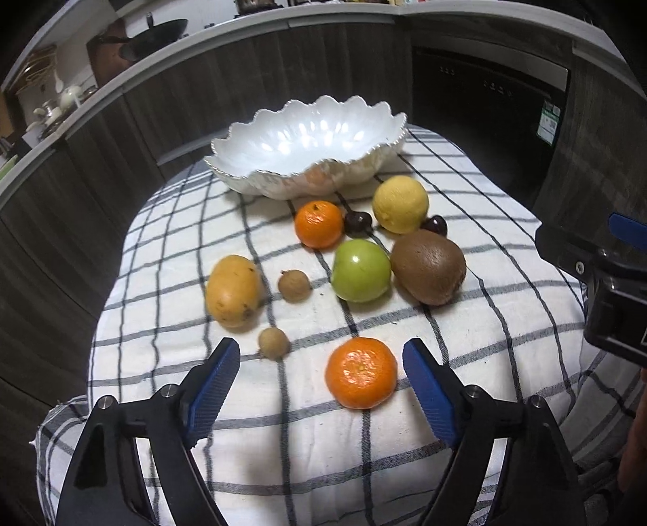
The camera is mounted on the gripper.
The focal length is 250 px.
Which is farther from the spot the photo was taken from, the spot at (342, 251) or the spot at (300, 133)? Answer: The spot at (300, 133), it's more distant.
For this image, determine the depth of the spot at (127, 278). I need it in inches. Answer: About 10.4 inches.
So how far is the spot at (342, 251) from the spot at (110, 213), in inches? Answer: Around 46.3 inches, point to point.
Can you tell how far the spot at (511, 282) is from the camera, in inches? Answer: That's 7.3 inches.
What is the distance between the spot at (511, 282) and the spot at (345, 94), measured point to point, in inches? Answer: Straight line: 32.6 inches.
From where this photo was taken, how far away is the spot at (345, 94), in inches? Answer: Maybe 27.7 inches.
What's the distance from my viewpoint to the spot at (268, 428), in inches? Answer: Looks like 5.8 inches.
